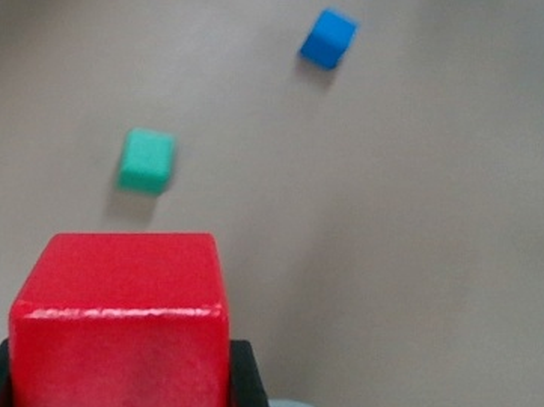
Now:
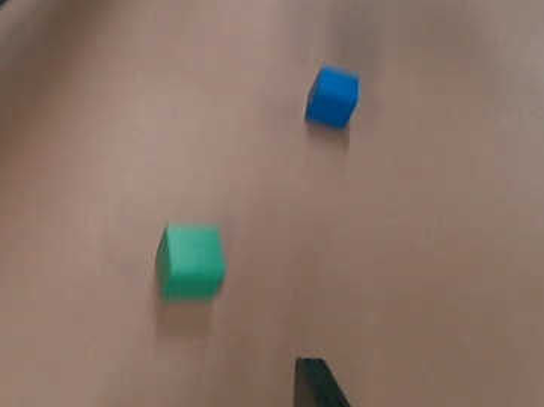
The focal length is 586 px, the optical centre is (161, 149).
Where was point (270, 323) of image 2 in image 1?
[201, 225]
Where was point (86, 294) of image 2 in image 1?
[54, 171]
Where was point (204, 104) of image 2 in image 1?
[205, 23]
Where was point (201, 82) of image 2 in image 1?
[209, 1]
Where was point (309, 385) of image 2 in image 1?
on the gripper
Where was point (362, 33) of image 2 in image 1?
out of view
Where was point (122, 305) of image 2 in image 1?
[81, 185]
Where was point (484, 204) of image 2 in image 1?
[441, 164]
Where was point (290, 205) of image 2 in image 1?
[253, 130]
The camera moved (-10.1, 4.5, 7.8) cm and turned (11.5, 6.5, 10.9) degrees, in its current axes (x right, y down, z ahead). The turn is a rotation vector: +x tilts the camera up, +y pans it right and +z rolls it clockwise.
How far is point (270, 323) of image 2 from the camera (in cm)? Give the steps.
In image 1: (201, 225)
Lens distortion: small
With the camera's turn undone = (201, 225) rotated by (-11.5, -6.5, -10.9) degrees = (161, 345)
Disparity in x = 161 - 270 = -109 px
Pixels from centre = 161 - 161 = 0 px
Depth = (focal length * move right - pixels from centre * move ahead) / disparity = (586 * (-10.1) - 0 * 7.8) / (-109) = (-5918.6 - 0) / (-109) = -5918.6 / (-109) = 54.3 cm
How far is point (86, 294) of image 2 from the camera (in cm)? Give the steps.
In image 1: (54, 171)
Lens distortion: small
With the camera's turn undone = (54, 171) rotated by (-11.5, -6.5, -10.9) degrees = (-3, 321)
Disparity in x = -3 - 86 = -89 px
Pixels from centre = -3 - 161 = -164 px
Depth = (focal length * move right - pixels from centre * move ahead) / disparity = (586 * (-10.1) - (-164) * 7.8) / (-89) = (-5918.6 - (-1279.2)) / (-89) = -4639.4 / (-89) = 52.1 cm
